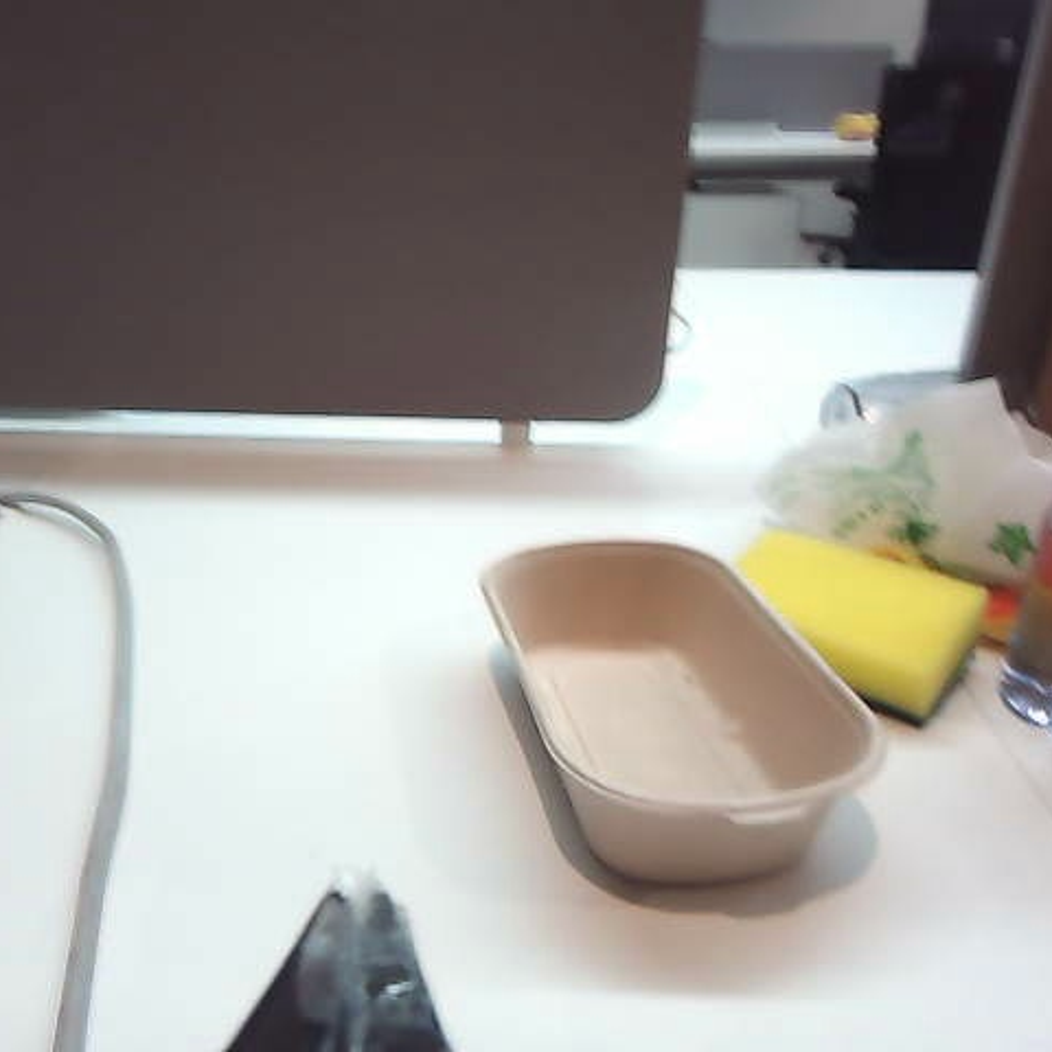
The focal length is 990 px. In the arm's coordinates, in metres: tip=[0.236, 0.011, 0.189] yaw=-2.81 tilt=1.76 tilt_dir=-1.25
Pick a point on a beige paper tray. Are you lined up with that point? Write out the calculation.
Beige paper tray: pixel (684, 711)
Where the gripper would land if lowered vertically: below the image
Error right in the image: about 0.095 m
Error up in the image: about 0.284 m
Image right, in the arm's axes = (cos(yaw), sin(yaw)) = (cos(-2.81), sin(-2.81)) = (-0.946, -0.326)
Image up, in the arm's axes = (-sin(yaw), cos(yaw)) = (0.326, -0.946)
Move = error right * image right + error up * image up = 0.095 * (-0.946, -0.326) + 0.284 * (0.326, -0.946) = (0.003, -0.300) m
Goal = tip + move = (0.236, 0.011) + (0.003, -0.300) = (0.239, -0.289) m
Length of the move = sqrt(0.003^2 + (-0.300)^2) = 0.300 m
Lined up (within 0.02 m)? 0.300 >= 0.02, so no
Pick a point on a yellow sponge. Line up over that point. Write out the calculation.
Yellow sponge: pixel (860, 621)
Where the gripper would land if lowered vertically: below the image
Error right in the image: about 0.170 m
Error up in the image: about 0.302 m
Image right, in the arm's axes = (cos(yaw), sin(yaw)) = (cos(-2.81), sin(-2.81)) = (-0.946, -0.326)
Image up, in the arm's axes = (-sin(yaw), cos(yaw)) = (0.326, -0.946)
Move = error right * image right + error up * image up = 0.170 * (-0.946, -0.326) + 0.302 * (0.326, -0.946) = (-0.062, -0.341) m
Goal = tip + move = (0.236, 0.011) + (-0.062, -0.341) = (0.174, -0.330) m
Length of the move = sqrt((-0.062)^2 + (-0.341)^2) = 0.347 m
Lined up to begin with (within 0.02 m)? 0.347 >= 0.02, so no
